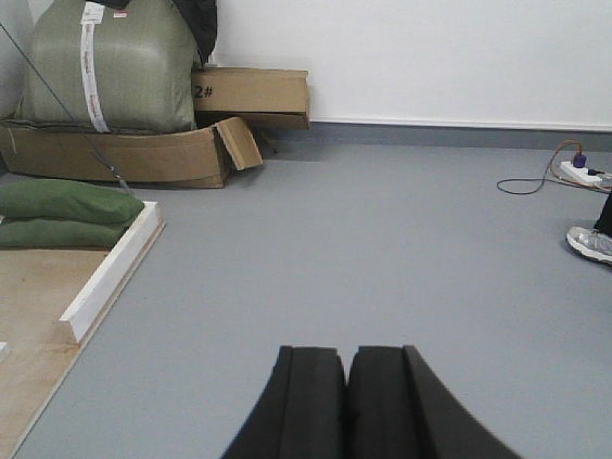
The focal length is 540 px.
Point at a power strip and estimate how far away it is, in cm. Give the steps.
Position in the image: (579, 174)
Endpoints: (560, 166), (600, 182)
Apparent size = sqrt((600 - 560)**2 + (182 - 166)**2) = 43 px
Real size ~ 18.8 cm
Depth = focal length * real size / apparent size = 540 * 18.8 / 43 = 236.1 cm
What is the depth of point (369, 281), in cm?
171.6
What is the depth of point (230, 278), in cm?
171.7
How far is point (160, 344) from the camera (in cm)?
144.7
